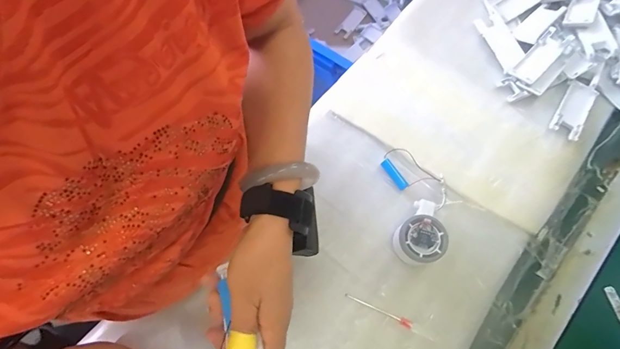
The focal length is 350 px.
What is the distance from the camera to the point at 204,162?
0.798 ft

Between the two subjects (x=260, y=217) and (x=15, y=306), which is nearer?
(x=15, y=306)

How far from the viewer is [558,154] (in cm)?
51.7

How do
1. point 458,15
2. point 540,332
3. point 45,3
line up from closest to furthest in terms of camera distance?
1. point 45,3
2. point 540,332
3. point 458,15

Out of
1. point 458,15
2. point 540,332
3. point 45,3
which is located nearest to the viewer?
point 45,3

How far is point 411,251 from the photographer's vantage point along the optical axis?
0.429 m

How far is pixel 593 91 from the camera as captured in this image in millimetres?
550

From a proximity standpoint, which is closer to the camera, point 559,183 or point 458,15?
point 559,183

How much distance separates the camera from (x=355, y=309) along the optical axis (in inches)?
17.84

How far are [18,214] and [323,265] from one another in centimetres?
35.0

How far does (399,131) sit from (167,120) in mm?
383

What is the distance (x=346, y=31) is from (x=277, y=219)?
76.7 centimetres

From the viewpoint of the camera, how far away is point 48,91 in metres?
0.165

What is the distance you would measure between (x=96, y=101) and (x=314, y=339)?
1.219 ft

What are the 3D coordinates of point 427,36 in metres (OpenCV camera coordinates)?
(0.194, -0.227, 0.579)

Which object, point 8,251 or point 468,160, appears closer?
point 8,251

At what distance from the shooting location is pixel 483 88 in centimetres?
54.9

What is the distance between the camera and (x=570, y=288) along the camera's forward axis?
18.07 inches

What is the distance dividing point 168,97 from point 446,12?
0.543m

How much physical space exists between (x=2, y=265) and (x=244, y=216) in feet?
0.530

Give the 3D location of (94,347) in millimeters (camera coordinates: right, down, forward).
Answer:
(-165, 133, 271)

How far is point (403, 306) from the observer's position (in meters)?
0.450

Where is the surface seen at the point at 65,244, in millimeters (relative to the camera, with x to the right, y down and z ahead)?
(-147, 42, 211)
